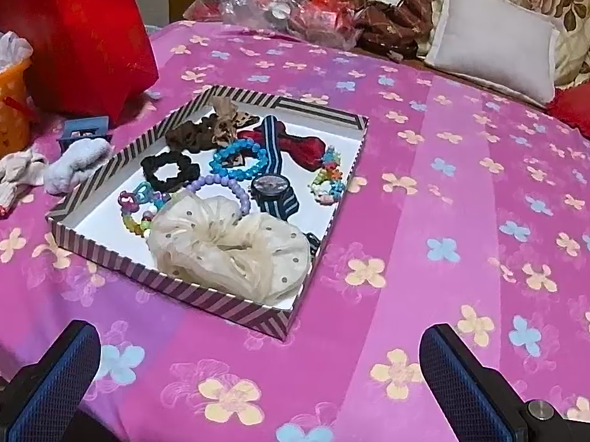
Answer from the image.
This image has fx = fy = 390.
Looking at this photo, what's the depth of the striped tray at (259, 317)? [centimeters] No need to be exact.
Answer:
25 cm
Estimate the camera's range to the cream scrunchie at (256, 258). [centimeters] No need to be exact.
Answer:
29 cm
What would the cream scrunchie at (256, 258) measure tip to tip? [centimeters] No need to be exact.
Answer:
13 cm
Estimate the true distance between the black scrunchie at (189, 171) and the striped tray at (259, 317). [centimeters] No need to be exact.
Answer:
20 cm
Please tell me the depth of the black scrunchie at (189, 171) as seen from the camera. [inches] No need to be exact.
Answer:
16 in
